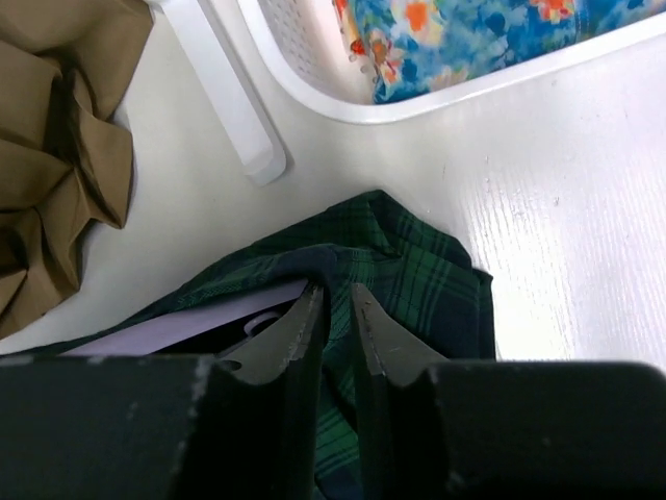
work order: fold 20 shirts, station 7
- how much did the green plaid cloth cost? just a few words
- can't tell from the photo
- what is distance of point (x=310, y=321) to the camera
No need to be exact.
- Point (x=310, y=321) sits 106mm from the camera.
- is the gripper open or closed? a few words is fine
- nearly closed
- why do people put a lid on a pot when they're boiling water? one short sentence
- a lid keeps the heat in so the water boils faster.
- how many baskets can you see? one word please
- one
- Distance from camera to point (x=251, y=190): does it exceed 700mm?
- No
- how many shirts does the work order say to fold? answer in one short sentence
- the work order says to fold 20 shirts.
